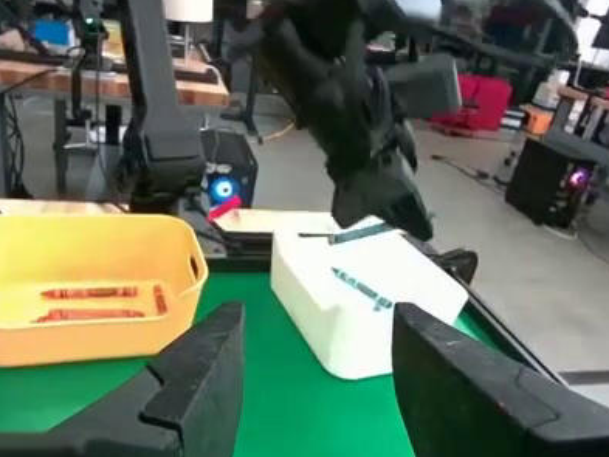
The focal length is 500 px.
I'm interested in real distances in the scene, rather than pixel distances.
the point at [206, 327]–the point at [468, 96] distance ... 18 ft
